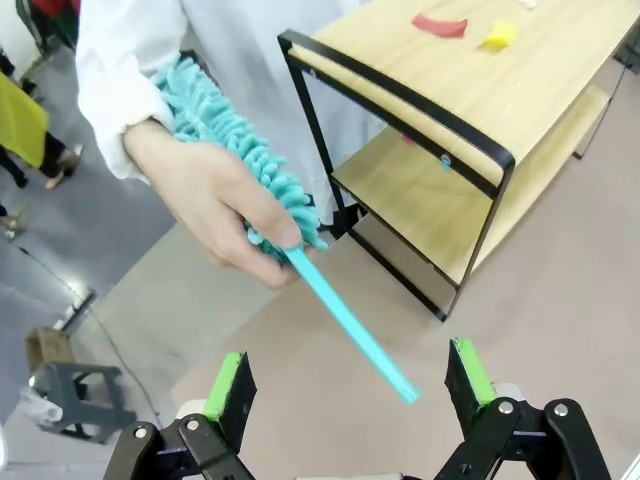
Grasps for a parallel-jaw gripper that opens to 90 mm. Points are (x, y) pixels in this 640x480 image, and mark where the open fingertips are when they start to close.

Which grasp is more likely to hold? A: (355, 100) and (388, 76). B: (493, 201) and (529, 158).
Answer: A

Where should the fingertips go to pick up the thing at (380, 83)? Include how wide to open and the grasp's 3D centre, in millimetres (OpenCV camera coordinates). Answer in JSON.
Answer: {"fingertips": [[371, 116], [411, 85]], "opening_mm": 38, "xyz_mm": [44, -93, 216]}

